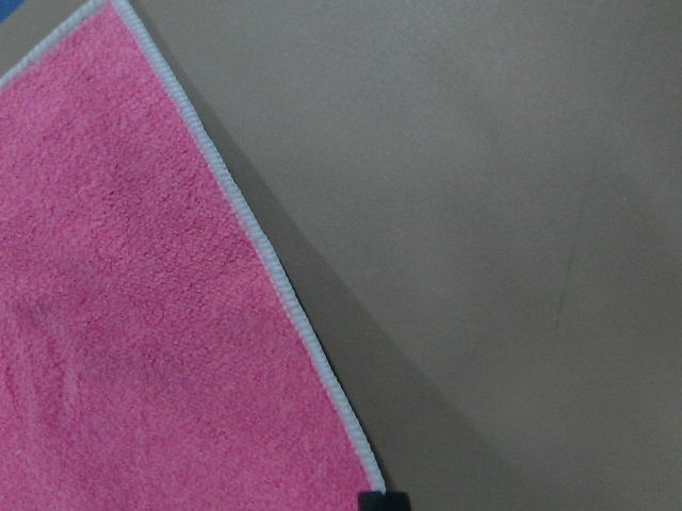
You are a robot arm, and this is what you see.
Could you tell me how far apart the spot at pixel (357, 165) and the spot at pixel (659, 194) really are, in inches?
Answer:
4.1 in.
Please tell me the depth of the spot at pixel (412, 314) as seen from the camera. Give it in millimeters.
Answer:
182 mm.
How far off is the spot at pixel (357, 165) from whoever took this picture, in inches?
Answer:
7.4 in.
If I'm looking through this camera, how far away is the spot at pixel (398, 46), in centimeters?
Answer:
18.5 cm.
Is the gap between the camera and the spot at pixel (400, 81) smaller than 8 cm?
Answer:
No.
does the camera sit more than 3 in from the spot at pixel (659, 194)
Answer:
Yes.
